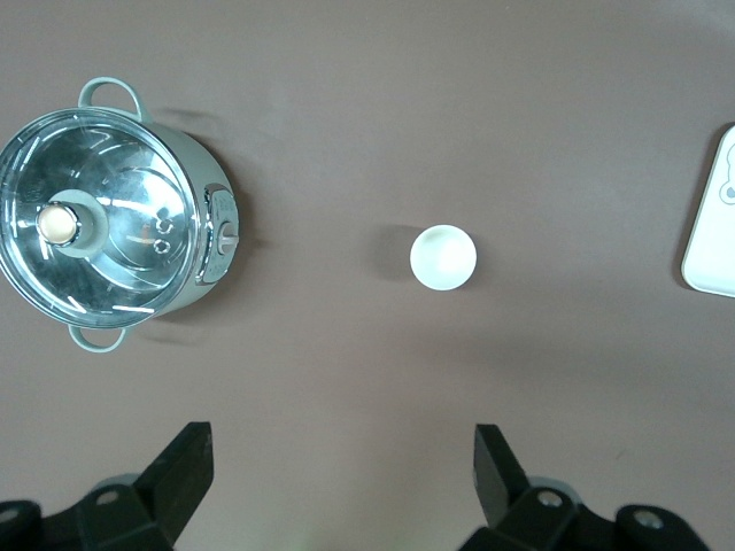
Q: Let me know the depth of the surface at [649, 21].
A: 0.548 metres
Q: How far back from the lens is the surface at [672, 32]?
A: 0.548 metres
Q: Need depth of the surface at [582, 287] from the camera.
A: 0.602 metres
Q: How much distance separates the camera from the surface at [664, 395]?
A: 0.618 metres
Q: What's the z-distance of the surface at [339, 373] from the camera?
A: 0.639 metres
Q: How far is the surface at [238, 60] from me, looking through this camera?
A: 0.580 metres
